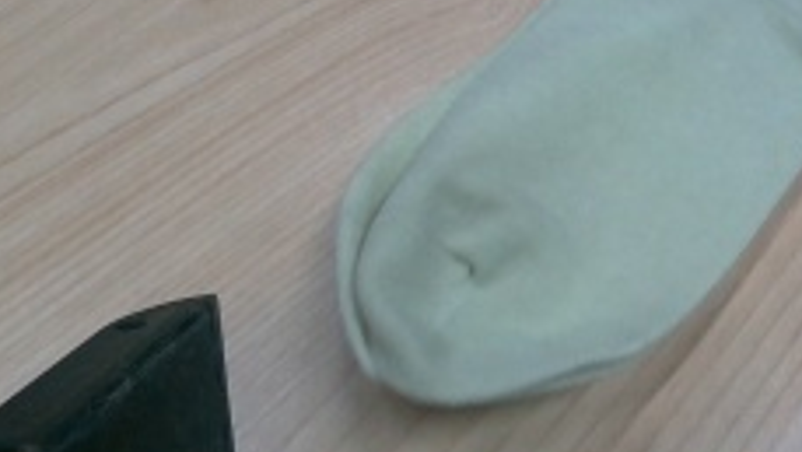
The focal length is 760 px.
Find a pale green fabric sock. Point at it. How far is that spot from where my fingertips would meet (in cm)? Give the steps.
Where the fingertips would meet: at (562, 359), depth ≈ 11.4 cm
Pale green fabric sock: at (562, 197), depth ≈ 17.5 cm
Forward = object depth - fingertip depth = 17.5 - 11.4 = 6.1 cm
Right of the fingertips ≈ 0.5 cm
Down from the fingertips ≈ -3.3 cm
Distance = √(forward² + right² + down²) = √(6.1² + 0.5² + (-3.3)²) = 7.0 cm
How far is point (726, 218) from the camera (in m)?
0.17
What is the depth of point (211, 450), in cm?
8.8
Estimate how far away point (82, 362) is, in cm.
7.6
